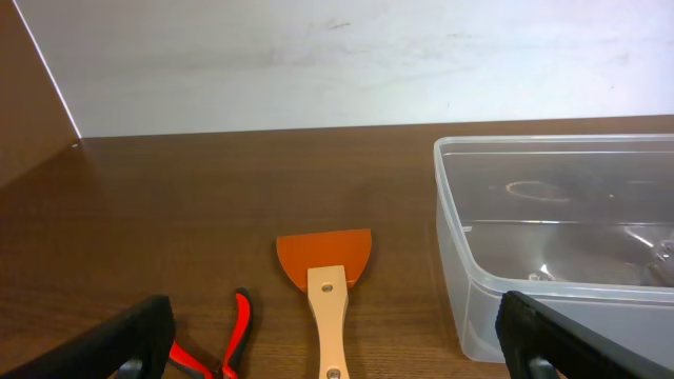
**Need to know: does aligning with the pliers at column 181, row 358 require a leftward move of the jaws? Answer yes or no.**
Yes

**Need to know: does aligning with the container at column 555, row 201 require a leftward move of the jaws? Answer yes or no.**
No

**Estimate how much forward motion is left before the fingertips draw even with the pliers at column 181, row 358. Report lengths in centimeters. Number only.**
10.1

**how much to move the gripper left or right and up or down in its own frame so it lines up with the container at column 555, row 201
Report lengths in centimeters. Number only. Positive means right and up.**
[22.0, -8.9]

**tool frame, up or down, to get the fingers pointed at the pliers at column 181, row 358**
down

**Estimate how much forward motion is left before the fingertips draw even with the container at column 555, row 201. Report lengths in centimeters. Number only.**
23.2

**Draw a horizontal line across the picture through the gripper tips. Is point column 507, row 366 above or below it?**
Below

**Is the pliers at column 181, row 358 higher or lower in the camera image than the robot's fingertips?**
Lower

